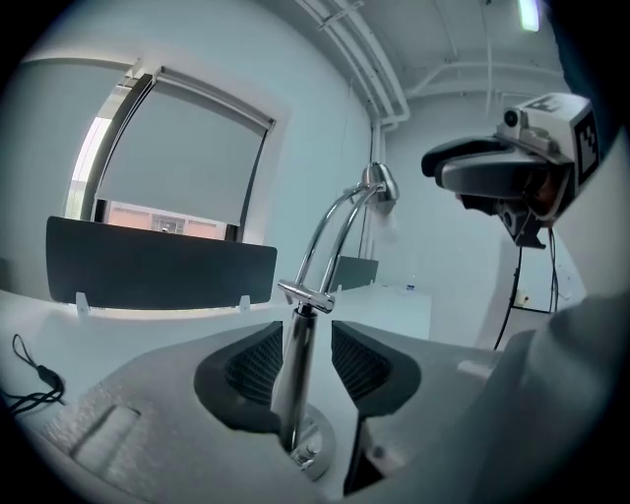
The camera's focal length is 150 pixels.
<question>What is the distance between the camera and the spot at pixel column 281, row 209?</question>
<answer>About 700 millimeters.</answer>
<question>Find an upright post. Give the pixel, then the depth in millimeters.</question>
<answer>column 296, row 375, 101 millimeters</answer>
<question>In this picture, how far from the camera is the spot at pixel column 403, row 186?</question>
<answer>About 1450 millimeters.</answer>
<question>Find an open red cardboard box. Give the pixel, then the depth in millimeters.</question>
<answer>Can't see any open red cardboard box.</answer>
